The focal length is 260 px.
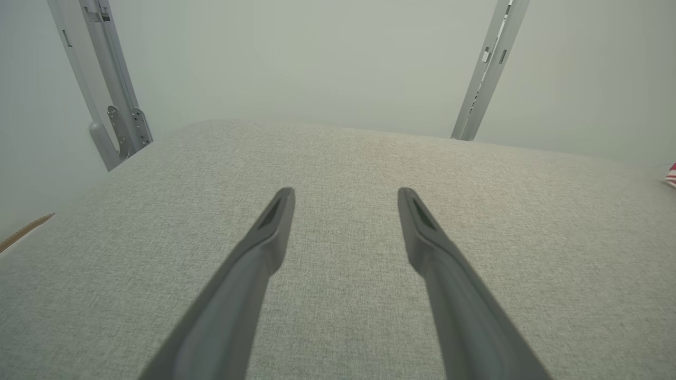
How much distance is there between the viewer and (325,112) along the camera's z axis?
778 millimetres

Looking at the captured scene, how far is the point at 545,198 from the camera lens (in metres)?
0.318

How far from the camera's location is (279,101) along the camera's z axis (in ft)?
2.509

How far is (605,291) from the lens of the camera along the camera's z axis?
213mm

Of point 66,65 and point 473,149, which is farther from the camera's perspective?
point 66,65

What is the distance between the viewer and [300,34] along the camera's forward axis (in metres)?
0.665

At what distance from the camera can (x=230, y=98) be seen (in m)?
0.765

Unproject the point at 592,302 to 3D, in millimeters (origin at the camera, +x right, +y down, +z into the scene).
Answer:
(213, 102, 204)

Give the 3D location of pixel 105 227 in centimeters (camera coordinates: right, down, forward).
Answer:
(-22.2, 4.4, 23.7)

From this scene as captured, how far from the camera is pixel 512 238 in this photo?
0.832 feet

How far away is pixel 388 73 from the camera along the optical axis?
710mm

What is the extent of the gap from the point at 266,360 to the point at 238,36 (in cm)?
74.8

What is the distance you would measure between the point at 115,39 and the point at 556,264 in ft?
3.403

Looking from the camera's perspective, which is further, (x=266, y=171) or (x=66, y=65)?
(x=66, y=65)

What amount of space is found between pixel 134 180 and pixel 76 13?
2.156ft

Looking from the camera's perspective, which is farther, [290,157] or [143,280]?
[290,157]

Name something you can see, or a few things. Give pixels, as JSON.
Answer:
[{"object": "garment", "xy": [672, 176]}]

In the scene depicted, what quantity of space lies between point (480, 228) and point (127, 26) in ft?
3.094
